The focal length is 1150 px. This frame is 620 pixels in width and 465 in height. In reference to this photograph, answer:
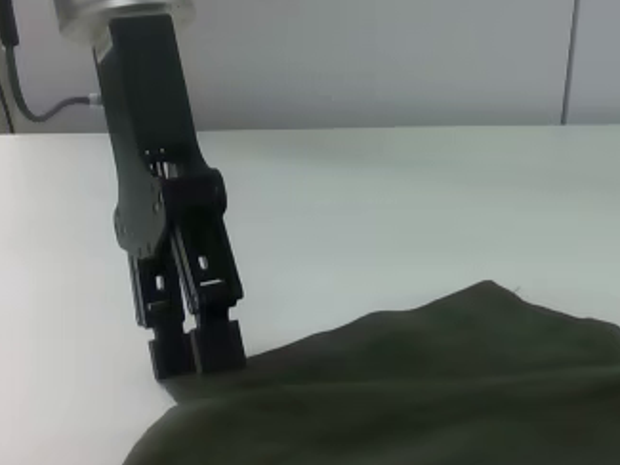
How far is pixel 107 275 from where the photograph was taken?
618mm

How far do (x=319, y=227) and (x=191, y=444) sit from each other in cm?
22.4

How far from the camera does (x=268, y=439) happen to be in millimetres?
478

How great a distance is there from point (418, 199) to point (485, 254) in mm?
82

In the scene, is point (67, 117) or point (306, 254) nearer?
point (306, 254)

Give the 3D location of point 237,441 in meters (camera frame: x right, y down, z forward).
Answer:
(-0.029, 0.084, 0.477)

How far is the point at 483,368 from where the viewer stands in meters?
0.532

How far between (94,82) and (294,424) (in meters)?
0.410

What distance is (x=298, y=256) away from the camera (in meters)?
0.641

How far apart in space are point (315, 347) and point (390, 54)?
0.344 metres

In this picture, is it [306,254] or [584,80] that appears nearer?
[306,254]

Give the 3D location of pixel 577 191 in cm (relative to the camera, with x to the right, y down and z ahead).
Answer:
(17.0, -2.6, 72.6)

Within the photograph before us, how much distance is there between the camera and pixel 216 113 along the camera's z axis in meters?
0.845

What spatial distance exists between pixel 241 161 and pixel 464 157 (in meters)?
0.150

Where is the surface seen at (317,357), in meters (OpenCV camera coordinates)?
(0.004, 0.058, 0.540)

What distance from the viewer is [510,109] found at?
856 mm

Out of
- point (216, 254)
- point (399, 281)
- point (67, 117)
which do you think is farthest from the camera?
point (67, 117)

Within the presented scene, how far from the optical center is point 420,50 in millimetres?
832

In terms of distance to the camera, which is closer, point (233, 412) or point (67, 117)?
point (233, 412)

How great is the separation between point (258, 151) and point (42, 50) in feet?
0.548

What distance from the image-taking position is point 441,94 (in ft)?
2.784

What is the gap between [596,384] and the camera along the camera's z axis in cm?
51.2

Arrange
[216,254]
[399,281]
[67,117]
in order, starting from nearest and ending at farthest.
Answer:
[216,254] < [399,281] < [67,117]
